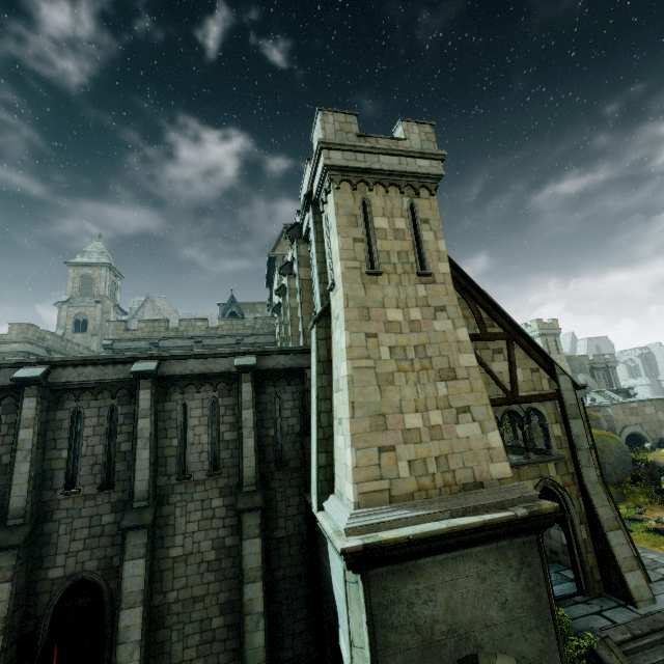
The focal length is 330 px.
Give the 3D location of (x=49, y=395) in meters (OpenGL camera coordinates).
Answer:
(-9.12, -2.06, -10.71)

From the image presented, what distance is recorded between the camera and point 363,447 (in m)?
7.97

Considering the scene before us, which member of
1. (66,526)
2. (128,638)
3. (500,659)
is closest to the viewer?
(500,659)

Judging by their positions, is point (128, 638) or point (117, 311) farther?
point (117, 311)

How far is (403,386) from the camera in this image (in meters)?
8.70

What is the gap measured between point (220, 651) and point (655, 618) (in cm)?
1274

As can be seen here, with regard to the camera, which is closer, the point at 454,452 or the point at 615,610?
the point at 454,452

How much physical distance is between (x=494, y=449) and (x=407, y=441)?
96.1 inches

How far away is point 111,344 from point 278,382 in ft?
63.2

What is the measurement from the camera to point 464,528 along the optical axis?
724 centimetres

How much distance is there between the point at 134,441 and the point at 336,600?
7504mm

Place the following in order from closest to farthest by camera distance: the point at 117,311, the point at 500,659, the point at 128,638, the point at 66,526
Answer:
the point at 500,659 < the point at 128,638 < the point at 66,526 < the point at 117,311

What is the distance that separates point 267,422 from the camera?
12008 millimetres

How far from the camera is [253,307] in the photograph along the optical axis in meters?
49.2

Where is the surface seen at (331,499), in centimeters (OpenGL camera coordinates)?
(-1, -447, -886)

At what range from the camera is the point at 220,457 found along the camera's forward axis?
37.4 feet

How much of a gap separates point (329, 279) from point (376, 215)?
242 cm

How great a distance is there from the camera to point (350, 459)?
787cm

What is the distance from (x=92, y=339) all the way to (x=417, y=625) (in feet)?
167

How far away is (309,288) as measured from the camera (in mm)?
13500

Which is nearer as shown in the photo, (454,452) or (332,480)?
(454,452)

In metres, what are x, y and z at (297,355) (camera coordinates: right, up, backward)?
(-1.32, -0.89, -12.65)

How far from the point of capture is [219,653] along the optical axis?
32.1ft
